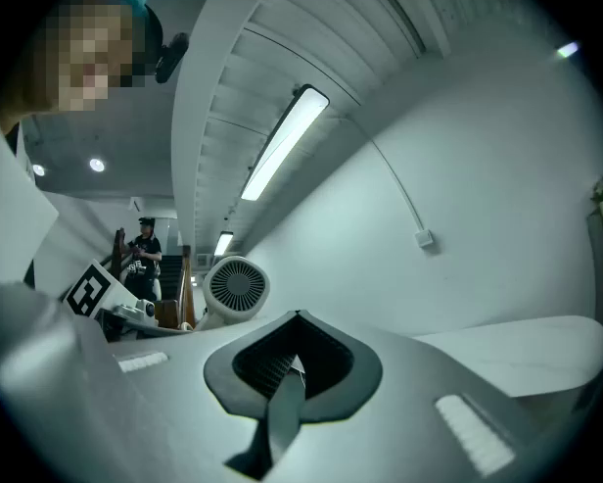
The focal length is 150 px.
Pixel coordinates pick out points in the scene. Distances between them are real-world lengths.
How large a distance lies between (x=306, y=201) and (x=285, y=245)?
0.68 m

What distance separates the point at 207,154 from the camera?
4.033 feet

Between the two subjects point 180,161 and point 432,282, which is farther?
point 180,161

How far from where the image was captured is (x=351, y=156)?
3.727ft

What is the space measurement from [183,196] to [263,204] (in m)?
1.19

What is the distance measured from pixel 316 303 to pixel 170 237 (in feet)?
20.04

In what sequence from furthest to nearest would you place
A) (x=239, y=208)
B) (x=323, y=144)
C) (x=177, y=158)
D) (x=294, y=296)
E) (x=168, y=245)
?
(x=168, y=245) → (x=239, y=208) → (x=294, y=296) → (x=323, y=144) → (x=177, y=158)

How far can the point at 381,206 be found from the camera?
3.119ft

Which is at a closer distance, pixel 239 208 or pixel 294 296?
pixel 294 296

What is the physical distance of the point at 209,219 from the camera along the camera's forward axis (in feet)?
7.81

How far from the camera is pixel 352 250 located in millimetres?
1139

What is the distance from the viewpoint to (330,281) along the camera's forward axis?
4.337 ft

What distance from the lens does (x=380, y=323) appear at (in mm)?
910

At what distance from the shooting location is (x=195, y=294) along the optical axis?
469.7 cm

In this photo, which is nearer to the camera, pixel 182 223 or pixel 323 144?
pixel 323 144

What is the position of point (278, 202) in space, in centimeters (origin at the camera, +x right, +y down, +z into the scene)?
(-34.6, -58.9, 217.2)

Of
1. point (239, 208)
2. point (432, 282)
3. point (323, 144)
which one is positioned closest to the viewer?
point (432, 282)

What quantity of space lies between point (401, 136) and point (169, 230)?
22.999 feet

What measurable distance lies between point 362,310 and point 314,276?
595mm

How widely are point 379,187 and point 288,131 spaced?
29.29 inches

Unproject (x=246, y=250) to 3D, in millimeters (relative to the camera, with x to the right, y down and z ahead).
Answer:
(-1357, 215, 3507)

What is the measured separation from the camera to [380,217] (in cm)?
95.8

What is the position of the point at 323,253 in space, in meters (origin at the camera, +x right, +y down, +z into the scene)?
(0.211, 0.113, 1.407)
